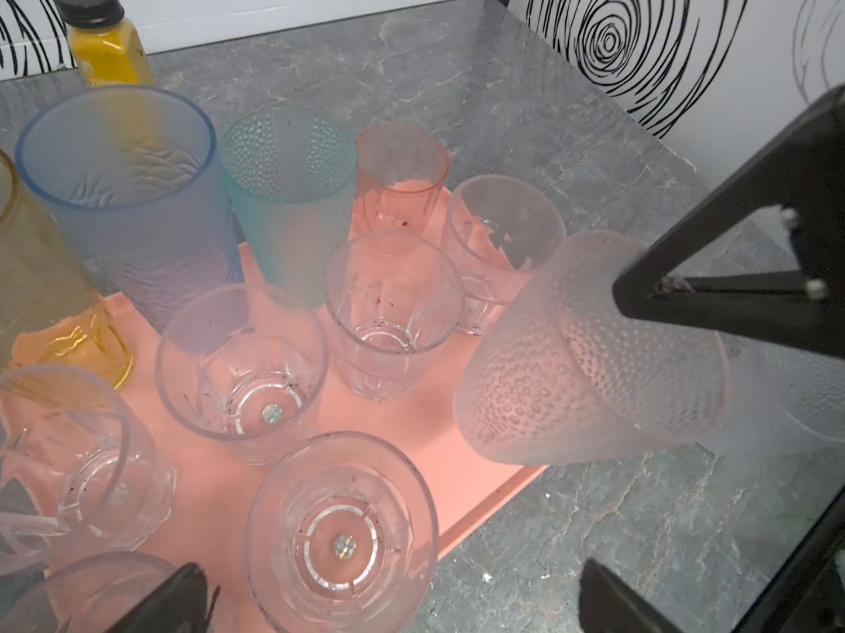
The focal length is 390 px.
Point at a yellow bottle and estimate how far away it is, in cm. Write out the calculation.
Location: (103, 37)
Endpoints: (74, 54), (135, 30)
Apparent size = sqrt((135 - 74)^2 + (54 - 30)^2) = 66 px
Actual size ≈ 5.0 cm
Depth = focal length * actual size / apparent size = 390 * 5.0 / 66 = 29.5 cm
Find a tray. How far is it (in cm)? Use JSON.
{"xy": [474, 486], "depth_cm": 27.5}
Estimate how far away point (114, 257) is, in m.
0.19
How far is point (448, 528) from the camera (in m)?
0.26
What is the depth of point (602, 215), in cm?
42.1
